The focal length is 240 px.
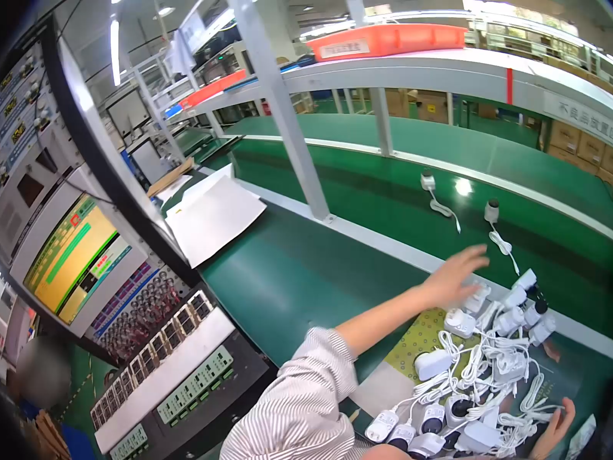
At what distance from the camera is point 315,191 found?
70.2 centimetres

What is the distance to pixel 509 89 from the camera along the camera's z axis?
18.4 cm

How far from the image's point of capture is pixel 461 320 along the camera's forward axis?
0.370 meters

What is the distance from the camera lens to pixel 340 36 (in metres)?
0.334

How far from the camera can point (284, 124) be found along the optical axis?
0.550 m

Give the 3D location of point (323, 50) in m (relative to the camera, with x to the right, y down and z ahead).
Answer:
(0.032, -0.408, 0.418)

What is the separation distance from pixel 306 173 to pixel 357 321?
0.427m

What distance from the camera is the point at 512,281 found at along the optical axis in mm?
413

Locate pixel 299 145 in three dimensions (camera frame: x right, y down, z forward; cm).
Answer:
(-2.0, -22.1, 58.9)

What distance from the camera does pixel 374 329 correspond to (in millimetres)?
381

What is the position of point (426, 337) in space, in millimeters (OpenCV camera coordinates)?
(254, 231, 416)

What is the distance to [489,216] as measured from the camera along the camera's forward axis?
564 millimetres

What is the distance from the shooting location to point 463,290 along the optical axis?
0.411m
